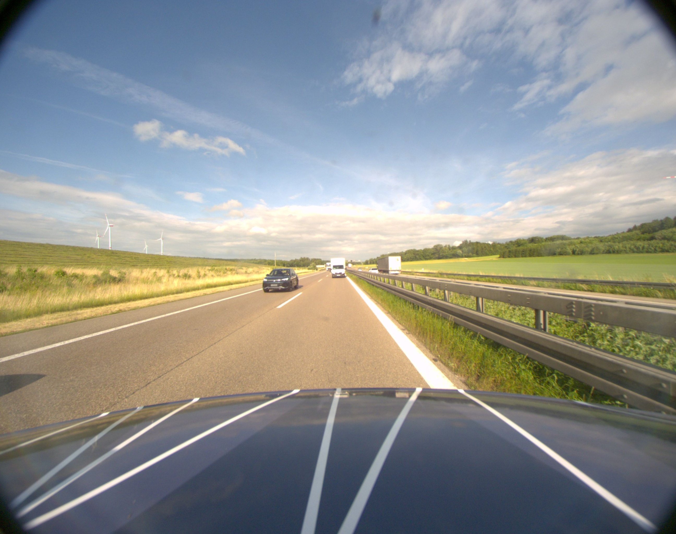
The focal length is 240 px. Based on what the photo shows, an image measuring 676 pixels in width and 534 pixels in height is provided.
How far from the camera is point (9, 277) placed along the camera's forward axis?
2032cm

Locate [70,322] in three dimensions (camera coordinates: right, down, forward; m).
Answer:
(-9.47, 1.88, 8.36)

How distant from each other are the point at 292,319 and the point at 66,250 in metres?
66.0

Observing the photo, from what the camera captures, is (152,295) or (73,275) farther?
(73,275)

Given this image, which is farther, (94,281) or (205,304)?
(94,281)

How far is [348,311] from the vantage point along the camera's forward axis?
8959mm

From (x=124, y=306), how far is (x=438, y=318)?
15.8 metres

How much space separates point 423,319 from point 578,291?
653 inches

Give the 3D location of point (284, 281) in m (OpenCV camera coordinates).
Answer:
(-3.65, 0.81, 15.84)

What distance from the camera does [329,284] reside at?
23.7 metres

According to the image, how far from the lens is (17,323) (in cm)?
903

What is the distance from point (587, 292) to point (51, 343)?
81.1 feet

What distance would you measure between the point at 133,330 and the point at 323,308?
615cm

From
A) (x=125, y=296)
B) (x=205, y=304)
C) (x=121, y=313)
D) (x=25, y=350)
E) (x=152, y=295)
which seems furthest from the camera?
(x=152, y=295)

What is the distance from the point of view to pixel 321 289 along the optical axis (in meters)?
18.5

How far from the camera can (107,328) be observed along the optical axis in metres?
7.54

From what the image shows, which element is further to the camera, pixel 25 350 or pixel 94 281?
pixel 94 281

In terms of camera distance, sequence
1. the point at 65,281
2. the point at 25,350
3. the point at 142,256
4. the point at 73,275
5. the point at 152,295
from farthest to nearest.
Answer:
the point at 142,256
the point at 73,275
the point at 65,281
the point at 152,295
the point at 25,350

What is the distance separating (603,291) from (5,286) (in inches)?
1550

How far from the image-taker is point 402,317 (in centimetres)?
679

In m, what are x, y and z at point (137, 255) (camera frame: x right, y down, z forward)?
(-52.75, -3.57, 61.87)

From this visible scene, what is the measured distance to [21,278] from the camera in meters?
20.7

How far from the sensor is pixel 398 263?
47.5 meters
